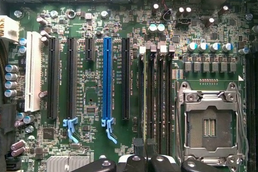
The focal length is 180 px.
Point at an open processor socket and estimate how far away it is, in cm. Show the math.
Pixel: (209, 124)
Edges: (177, 126), (243, 128)
Size in the image = √((243 − 177)² + (128 − 126)²) = 66 px
True size ≈ 7.8 cm
Depth = focal length × true size ÷ size in the image = 180 × 7.8 ÷ 66 = 21.3 cm
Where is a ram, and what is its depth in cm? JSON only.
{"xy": [142, 100], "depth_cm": 20.4}
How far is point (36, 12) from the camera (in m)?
0.21
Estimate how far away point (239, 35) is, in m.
0.21
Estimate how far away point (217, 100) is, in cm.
20.2
